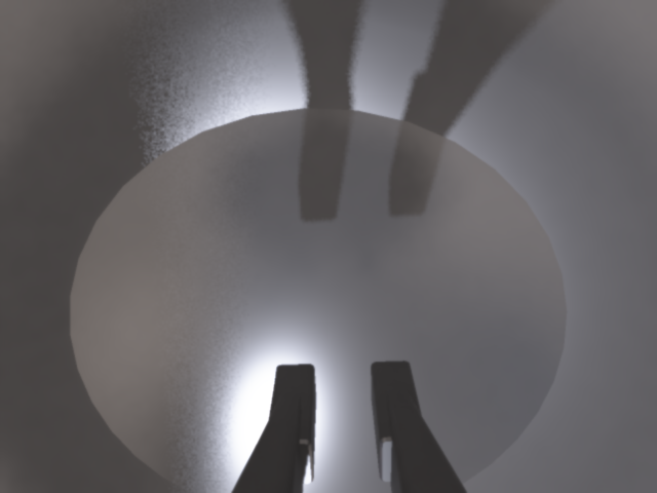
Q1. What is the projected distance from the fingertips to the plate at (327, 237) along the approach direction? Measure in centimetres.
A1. 3.0 centimetres

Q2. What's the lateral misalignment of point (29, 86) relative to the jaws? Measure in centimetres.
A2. 6.7 centimetres left

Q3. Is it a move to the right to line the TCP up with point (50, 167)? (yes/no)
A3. no

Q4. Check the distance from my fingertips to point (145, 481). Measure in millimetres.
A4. 96 millimetres

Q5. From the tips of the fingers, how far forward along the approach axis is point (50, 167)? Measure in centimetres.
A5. 2.4 centimetres

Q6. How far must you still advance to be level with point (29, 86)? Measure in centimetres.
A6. 2.0 centimetres

